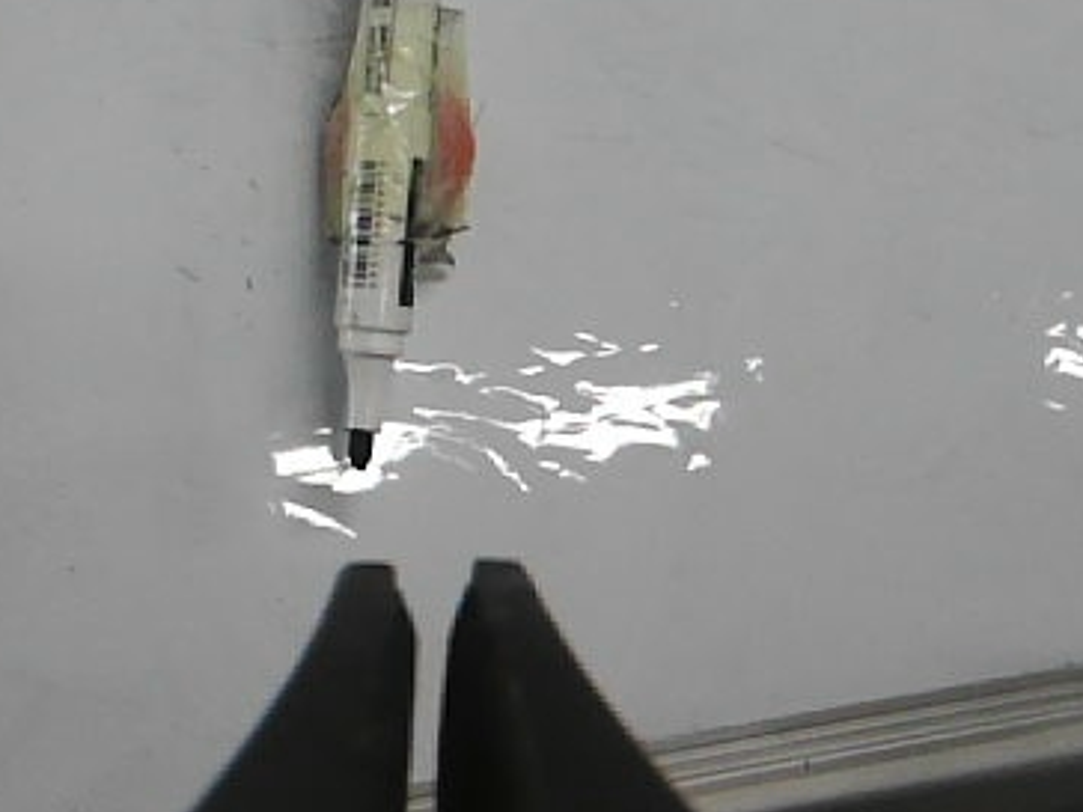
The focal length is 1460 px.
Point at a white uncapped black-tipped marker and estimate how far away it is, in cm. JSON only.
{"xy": [394, 105], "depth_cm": 26.8}
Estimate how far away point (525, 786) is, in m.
0.081
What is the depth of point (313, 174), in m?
0.290
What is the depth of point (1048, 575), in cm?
31.4
